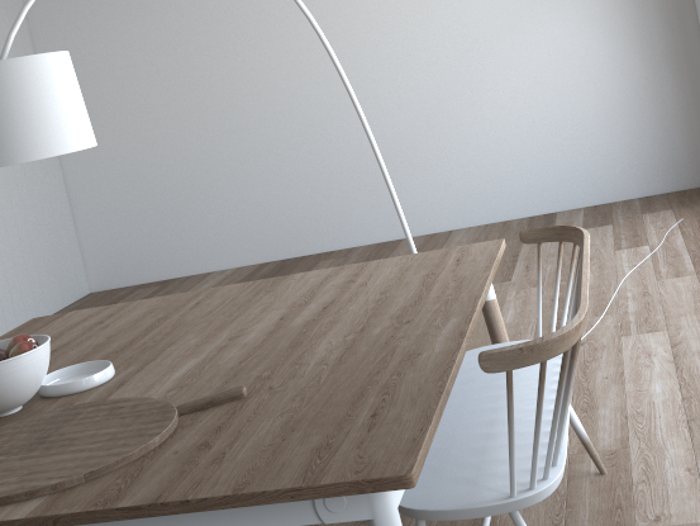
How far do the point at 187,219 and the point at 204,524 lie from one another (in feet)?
23.7

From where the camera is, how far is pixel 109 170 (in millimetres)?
9336

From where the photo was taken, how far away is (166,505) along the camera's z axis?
2.11 metres

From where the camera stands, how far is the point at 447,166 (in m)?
8.72

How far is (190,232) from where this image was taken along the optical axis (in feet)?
30.5

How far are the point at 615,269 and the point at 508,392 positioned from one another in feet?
13.6

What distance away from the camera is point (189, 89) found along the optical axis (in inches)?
355

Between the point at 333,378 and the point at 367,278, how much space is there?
1110 mm

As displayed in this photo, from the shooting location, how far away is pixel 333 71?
344 inches

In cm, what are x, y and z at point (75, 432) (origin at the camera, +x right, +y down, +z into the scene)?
(-63, 39, 261)

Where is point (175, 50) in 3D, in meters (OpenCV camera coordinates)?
(-1.43, -1.74, 8.98)

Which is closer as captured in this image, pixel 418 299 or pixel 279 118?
pixel 418 299

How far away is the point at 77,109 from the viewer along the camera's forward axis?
3.16 metres

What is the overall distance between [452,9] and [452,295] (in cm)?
560

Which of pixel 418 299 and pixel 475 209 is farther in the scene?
pixel 475 209

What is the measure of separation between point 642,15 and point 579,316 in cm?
618

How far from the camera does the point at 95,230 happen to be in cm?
948

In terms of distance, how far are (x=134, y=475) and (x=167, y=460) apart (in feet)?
0.26

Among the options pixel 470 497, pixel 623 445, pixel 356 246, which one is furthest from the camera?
pixel 356 246

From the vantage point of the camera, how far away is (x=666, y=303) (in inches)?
217

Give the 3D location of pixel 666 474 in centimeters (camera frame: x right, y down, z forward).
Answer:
(98, 65, 363)

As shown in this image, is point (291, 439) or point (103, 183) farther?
point (103, 183)

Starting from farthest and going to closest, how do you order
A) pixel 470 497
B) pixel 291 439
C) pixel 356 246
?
pixel 356 246
pixel 470 497
pixel 291 439
